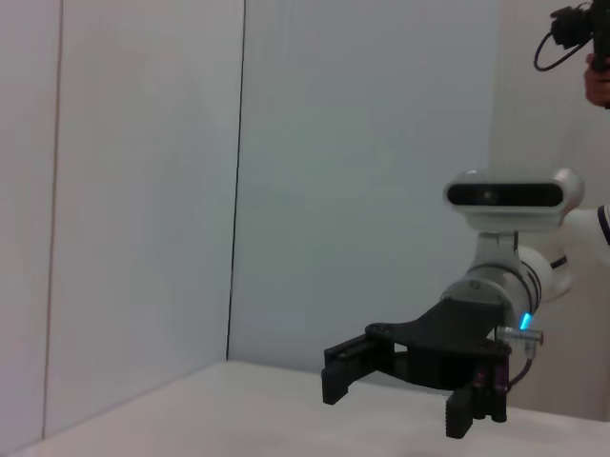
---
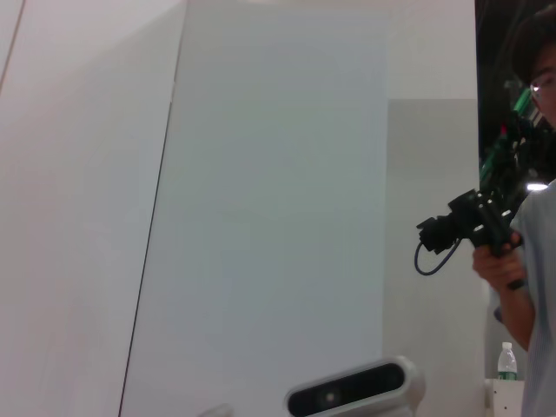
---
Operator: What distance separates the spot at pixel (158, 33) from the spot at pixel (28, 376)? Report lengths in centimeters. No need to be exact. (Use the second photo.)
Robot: 54 cm
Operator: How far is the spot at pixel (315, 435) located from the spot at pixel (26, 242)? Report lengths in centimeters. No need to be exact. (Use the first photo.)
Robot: 37 cm
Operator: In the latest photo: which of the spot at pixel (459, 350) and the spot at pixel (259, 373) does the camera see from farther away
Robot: The spot at pixel (459, 350)
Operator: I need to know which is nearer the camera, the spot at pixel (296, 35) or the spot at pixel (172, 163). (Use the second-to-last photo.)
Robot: The spot at pixel (172, 163)
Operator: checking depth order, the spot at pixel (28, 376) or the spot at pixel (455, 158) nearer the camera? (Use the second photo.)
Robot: The spot at pixel (28, 376)
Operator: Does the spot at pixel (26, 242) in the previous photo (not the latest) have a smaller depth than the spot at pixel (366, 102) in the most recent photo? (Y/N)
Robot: Y
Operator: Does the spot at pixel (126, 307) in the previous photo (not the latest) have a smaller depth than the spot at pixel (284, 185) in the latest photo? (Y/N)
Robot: Y
